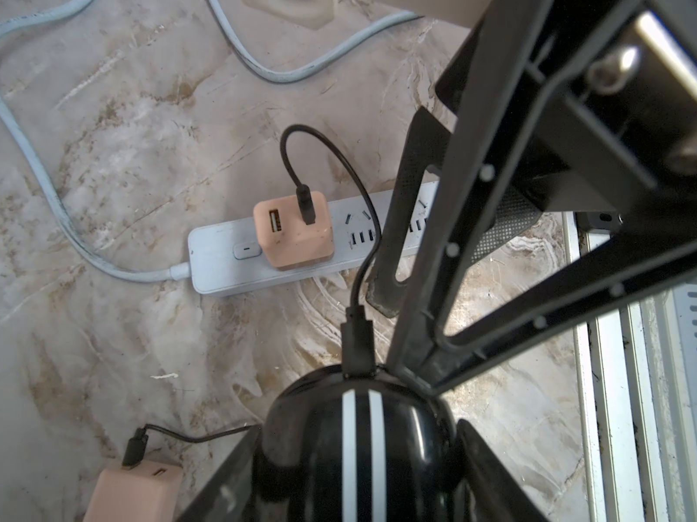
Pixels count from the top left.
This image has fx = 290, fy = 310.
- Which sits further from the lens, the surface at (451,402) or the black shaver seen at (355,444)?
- The surface at (451,402)
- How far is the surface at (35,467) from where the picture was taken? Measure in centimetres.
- About 19.2 cm
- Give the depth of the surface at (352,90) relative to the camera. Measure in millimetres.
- About 266 mm
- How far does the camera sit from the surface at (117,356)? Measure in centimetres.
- About 20.9 cm
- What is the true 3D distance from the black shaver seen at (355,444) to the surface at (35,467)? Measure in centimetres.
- About 25.4 cm
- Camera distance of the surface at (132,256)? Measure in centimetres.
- About 22.5 cm
